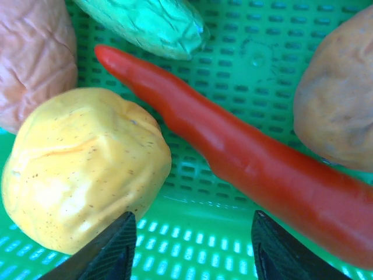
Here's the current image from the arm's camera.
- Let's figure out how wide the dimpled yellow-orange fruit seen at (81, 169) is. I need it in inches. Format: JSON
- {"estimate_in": 2.4}
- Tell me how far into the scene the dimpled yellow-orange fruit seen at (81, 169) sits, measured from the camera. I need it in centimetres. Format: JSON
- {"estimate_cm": 8.2}
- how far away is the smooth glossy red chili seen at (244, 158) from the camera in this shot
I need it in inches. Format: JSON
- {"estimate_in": 4.4}
